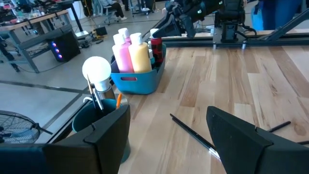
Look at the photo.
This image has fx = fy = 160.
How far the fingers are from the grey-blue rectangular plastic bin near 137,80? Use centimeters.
31
